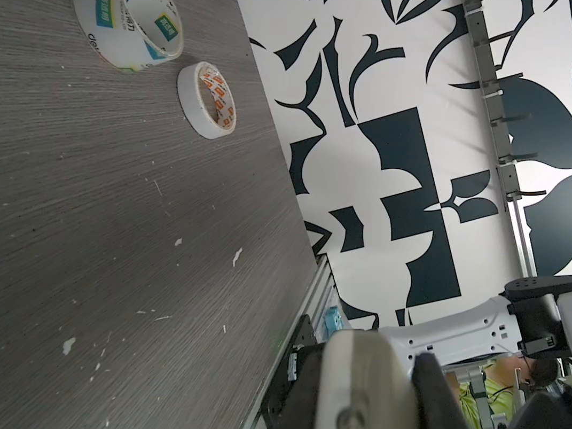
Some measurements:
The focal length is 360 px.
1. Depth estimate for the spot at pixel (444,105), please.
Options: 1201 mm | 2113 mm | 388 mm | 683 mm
683 mm
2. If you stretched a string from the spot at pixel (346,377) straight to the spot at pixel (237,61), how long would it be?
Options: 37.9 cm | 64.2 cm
64.2 cm
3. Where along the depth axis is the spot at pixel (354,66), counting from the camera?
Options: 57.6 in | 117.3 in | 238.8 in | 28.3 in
28.3 in
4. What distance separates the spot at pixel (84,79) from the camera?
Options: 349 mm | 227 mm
349 mm
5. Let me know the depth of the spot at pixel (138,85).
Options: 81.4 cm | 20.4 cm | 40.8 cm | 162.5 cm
40.8 cm
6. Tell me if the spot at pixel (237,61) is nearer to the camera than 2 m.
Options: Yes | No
Yes
